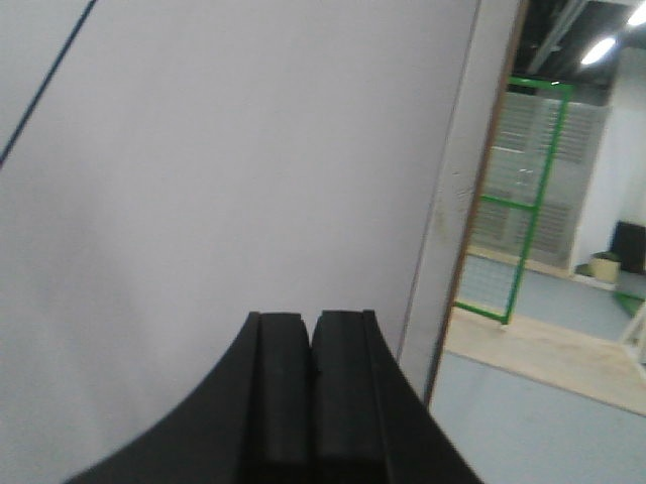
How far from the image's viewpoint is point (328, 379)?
90 mm

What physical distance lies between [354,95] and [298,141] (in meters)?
0.079

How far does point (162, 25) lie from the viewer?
591 millimetres

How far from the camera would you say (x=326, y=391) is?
0.087 m

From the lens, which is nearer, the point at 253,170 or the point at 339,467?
the point at 339,467

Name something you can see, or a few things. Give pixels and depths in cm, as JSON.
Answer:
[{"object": "plain white panel", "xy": [222, 161], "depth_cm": 57.4}, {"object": "thin brown edge strip", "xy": [476, 202], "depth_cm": 50.1}]

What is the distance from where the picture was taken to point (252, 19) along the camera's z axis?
568 millimetres

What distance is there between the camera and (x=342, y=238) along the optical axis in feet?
1.774

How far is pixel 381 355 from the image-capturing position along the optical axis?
9.7 cm

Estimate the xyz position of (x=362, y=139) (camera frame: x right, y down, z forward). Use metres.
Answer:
(0.055, -0.086, 0.538)

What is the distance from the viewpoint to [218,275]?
0.574 meters

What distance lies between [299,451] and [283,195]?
0.484 meters

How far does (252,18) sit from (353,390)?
550 millimetres

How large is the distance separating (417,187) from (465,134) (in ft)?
0.231

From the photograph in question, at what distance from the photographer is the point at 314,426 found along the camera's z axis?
0.082 m

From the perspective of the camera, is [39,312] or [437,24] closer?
[437,24]

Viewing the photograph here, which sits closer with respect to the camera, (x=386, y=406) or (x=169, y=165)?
(x=386, y=406)

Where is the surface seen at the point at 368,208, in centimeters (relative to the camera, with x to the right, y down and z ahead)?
(6.2, -1.2, 53.4)
